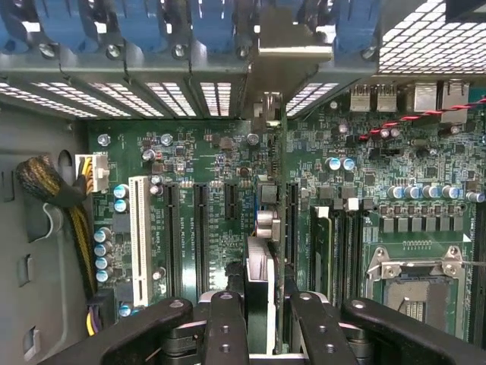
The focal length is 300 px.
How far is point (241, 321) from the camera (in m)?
0.09
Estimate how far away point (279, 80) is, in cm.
10.7
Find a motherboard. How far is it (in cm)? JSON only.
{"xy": [380, 204], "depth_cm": 21.4}
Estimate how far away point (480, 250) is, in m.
0.22
